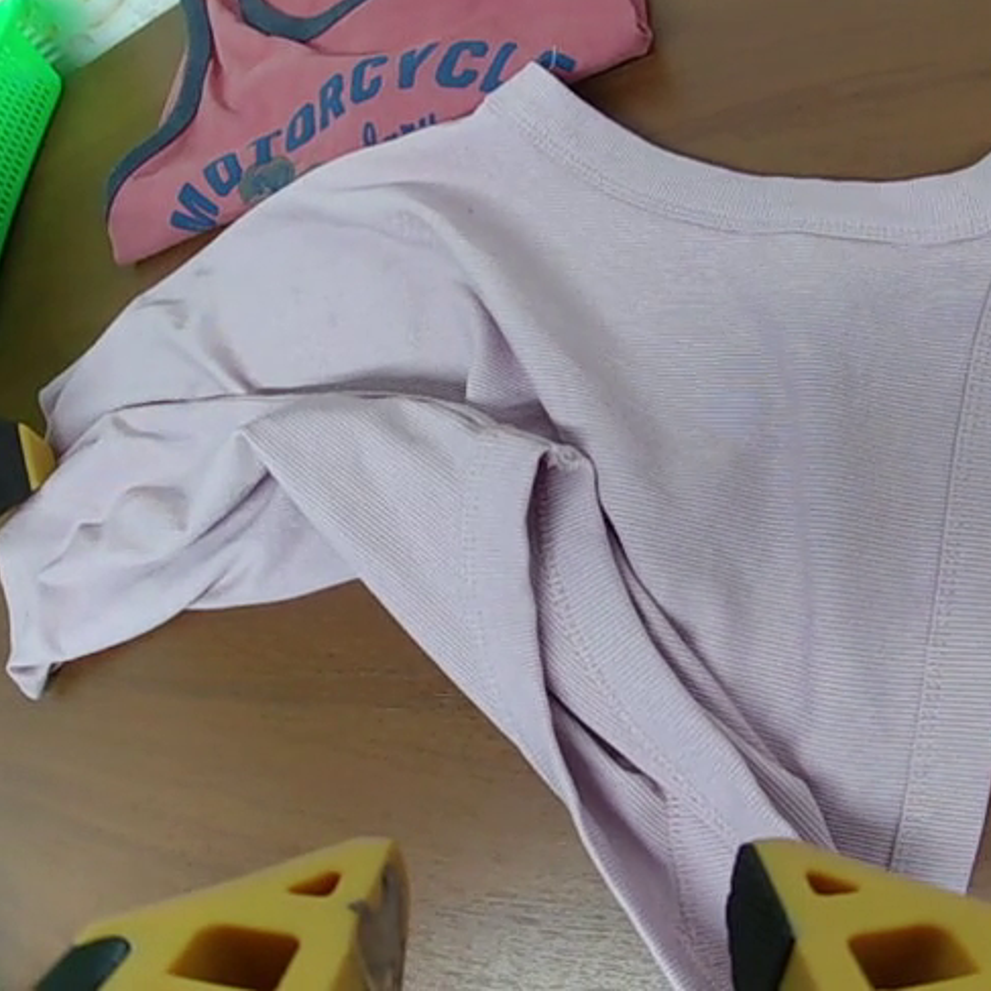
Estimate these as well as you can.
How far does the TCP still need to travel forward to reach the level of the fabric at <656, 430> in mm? 192 mm
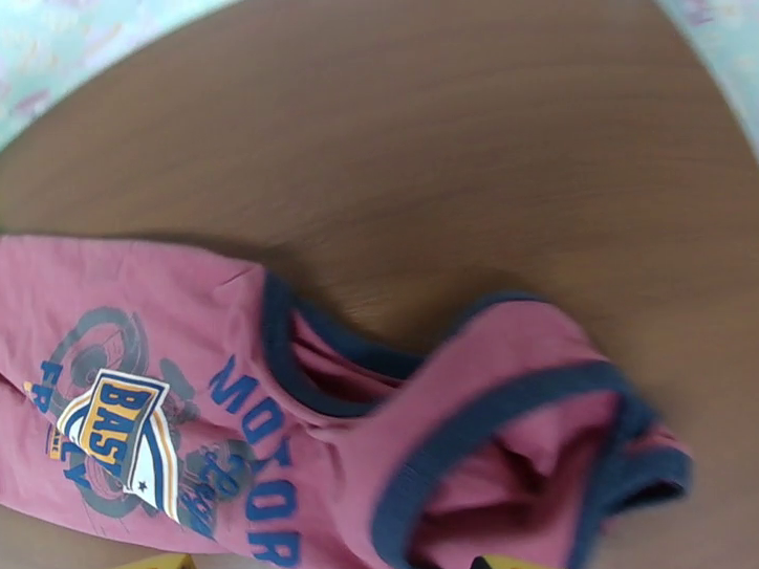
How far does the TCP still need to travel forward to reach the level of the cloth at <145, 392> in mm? 159 mm
